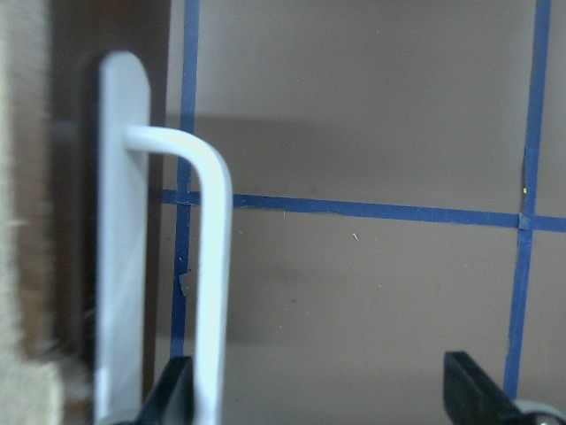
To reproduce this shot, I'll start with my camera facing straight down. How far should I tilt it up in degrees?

Roughly 4 degrees

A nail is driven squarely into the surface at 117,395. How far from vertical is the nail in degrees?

Roughly 72 degrees

